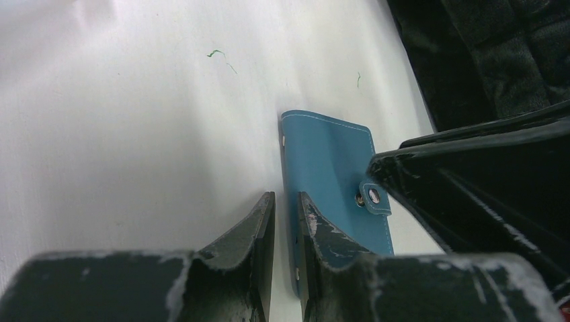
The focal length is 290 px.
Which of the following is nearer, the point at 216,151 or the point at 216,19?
the point at 216,151

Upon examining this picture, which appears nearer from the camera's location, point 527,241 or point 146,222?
point 527,241

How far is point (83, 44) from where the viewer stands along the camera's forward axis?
4.52 inches

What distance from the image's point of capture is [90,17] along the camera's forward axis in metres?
0.119

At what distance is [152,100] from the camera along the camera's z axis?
0.128 meters

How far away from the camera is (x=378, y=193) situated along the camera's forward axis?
0.591ft

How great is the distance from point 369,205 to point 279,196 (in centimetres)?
5.5

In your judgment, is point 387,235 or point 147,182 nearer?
point 147,182

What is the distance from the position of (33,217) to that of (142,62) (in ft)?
0.243

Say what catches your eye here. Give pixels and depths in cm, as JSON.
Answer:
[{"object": "blue wallet", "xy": [329, 161], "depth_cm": 17.2}]

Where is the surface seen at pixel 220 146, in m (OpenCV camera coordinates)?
(-0.034, -0.008, 0.145)

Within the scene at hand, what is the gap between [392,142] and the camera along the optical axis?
0.259 m

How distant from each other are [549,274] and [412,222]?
0.546 ft

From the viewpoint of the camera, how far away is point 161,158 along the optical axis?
0.407ft

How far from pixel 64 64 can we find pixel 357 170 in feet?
0.508

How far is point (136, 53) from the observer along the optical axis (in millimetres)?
128

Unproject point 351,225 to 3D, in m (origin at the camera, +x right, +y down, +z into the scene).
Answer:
(0.036, 0.037, 0.169)

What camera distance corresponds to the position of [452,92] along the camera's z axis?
30.5cm
